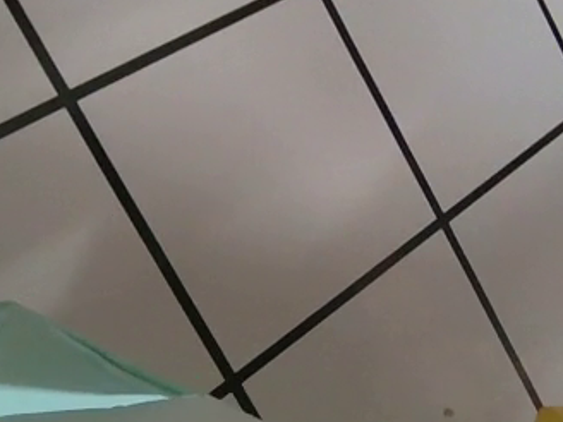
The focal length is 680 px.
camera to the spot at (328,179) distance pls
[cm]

23.5 cm, roughly.

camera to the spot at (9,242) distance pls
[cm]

18.5 cm, roughly.

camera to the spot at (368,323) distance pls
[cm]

23.7 cm, roughly.

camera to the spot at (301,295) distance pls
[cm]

22.6 cm, roughly.

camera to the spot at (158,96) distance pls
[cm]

20.9 cm, roughly.

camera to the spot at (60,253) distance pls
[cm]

19.1 cm, roughly.

